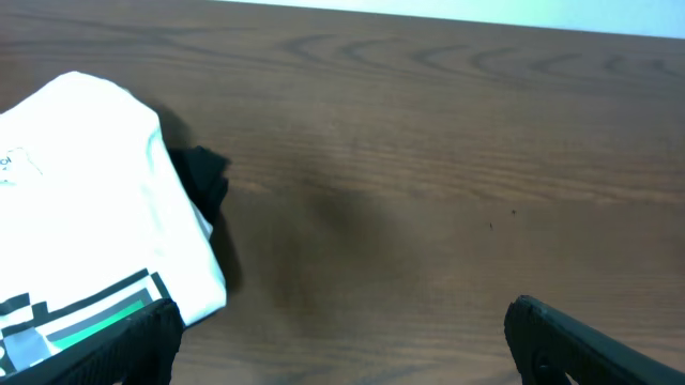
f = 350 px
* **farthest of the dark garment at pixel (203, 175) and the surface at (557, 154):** the surface at (557, 154)
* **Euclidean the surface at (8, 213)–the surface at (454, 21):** 632 millimetres
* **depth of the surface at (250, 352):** 319 millimetres
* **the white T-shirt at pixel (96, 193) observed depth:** 280 millimetres
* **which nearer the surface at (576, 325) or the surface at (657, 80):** the surface at (576, 325)
